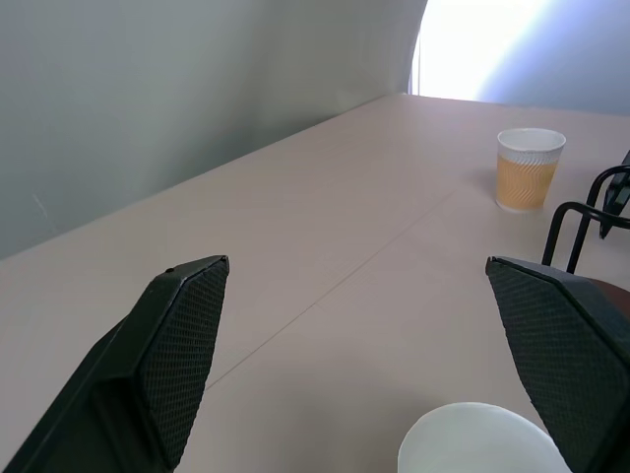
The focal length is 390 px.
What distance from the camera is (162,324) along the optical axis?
66 mm

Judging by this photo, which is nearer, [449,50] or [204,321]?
[204,321]

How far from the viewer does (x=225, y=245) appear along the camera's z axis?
0.46 m

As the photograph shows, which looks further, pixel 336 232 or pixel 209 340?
pixel 336 232

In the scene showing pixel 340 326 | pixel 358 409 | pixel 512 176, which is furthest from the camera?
pixel 512 176

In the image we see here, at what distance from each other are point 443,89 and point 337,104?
0.32 meters

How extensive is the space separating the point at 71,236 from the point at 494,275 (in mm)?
613

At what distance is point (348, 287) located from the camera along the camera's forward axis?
1.248 ft

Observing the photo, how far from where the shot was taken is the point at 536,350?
8.0cm

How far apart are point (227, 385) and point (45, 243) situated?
420mm

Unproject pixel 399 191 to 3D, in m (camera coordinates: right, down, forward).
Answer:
(0.115, -0.065, 0.523)

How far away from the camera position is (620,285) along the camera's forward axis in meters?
0.33

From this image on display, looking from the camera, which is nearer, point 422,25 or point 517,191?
point 517,191

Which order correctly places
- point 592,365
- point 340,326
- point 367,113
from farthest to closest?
point 367,113 → point 340,326 → point 592,365

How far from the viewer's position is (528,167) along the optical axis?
407 millimetres

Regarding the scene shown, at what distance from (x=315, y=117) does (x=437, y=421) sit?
2.382ft

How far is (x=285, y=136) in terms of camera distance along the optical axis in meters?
0.79

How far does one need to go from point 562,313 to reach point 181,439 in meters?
0.07

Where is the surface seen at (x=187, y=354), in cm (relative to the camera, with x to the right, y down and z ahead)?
(-2.5, 2.2, 7.5)

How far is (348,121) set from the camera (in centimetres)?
82.6

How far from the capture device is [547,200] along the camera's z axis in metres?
0.46

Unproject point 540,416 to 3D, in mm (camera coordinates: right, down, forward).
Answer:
(47, 36, 79)

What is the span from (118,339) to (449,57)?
3.443 ft
